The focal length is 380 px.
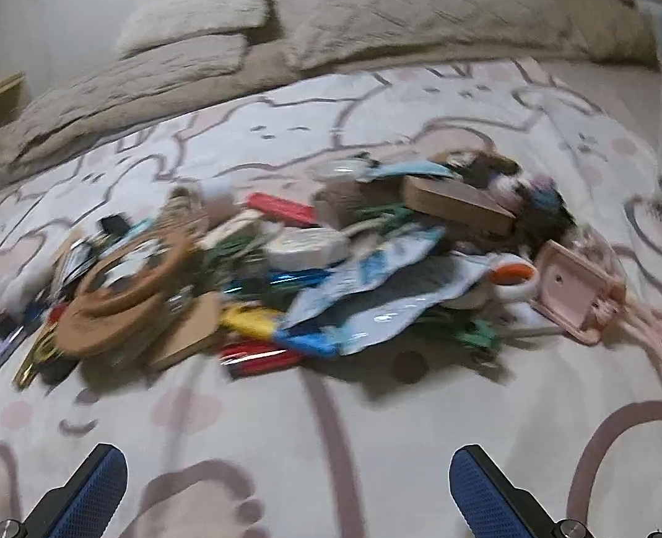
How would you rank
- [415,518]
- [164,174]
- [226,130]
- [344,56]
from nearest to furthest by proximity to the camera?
[415,518] < [164,174] < [226,130] < [344,56]

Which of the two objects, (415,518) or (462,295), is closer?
(415,518)

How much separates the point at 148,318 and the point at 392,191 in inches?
7.42

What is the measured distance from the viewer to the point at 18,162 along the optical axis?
2.226ft

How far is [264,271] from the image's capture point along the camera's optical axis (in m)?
0.25

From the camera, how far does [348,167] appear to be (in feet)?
1.00

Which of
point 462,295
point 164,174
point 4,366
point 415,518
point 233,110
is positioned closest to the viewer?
point 415,518

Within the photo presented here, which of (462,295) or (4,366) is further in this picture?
(4,366)

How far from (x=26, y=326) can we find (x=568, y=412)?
1.445 feet

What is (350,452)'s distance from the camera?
161mm

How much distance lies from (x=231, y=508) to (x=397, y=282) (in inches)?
5.66

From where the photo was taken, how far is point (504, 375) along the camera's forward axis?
176mm

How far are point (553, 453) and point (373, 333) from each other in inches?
4.22

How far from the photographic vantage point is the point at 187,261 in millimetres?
254

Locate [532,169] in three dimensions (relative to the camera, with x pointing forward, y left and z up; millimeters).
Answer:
(323, -192, 102)

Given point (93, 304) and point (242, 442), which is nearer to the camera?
point (242, 442)

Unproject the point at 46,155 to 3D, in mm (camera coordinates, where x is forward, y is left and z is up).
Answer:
(696, 652, 305)

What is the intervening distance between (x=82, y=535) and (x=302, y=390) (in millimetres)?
141

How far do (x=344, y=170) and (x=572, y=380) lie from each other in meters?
0.22

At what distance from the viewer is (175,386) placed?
208 mm

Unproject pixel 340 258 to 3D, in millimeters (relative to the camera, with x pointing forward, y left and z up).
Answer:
(242, -6, 7)

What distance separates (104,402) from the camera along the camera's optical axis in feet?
0.68

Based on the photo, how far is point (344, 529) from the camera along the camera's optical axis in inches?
5.20
